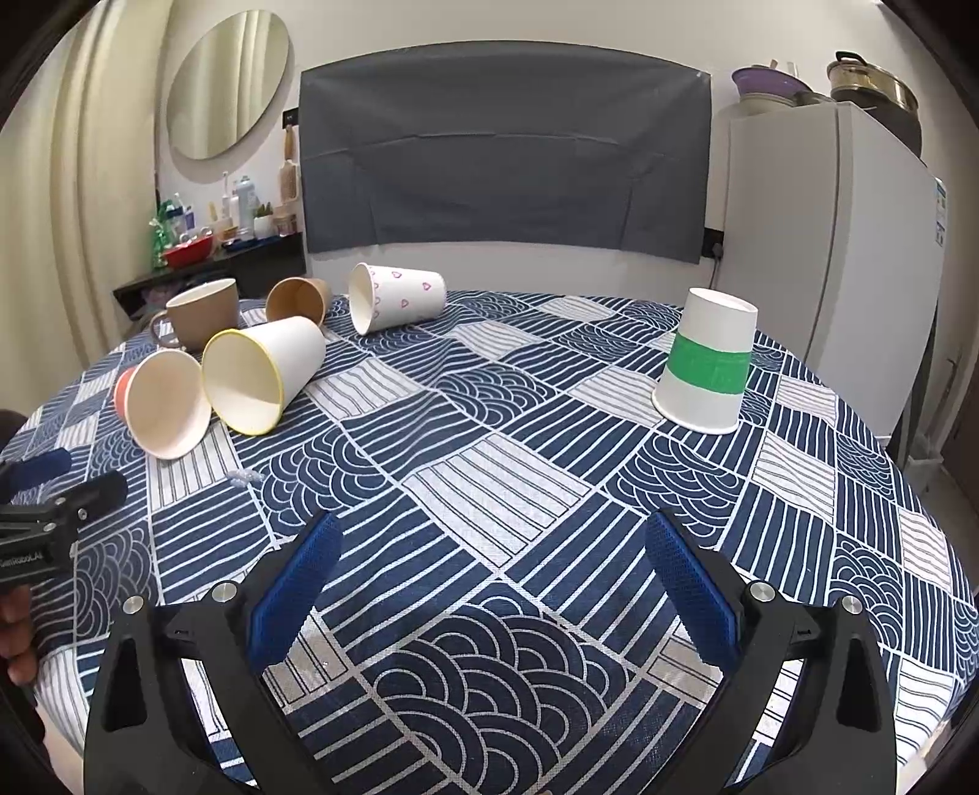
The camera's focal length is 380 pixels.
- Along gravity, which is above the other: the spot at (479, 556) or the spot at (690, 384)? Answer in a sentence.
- The one that's higher is the spot at (690, 384).
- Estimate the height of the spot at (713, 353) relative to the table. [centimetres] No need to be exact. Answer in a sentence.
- Measured up from the table, the spot at (713, 353) is at 6 cm.
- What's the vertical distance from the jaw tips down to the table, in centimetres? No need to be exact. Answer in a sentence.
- The tool tip's height over the table is 4 cm.
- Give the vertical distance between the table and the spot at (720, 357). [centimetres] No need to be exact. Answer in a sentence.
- The spot at (720, 357) is 6 cm above the table.
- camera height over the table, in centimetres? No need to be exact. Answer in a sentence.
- The camera is 14 cm above the table.
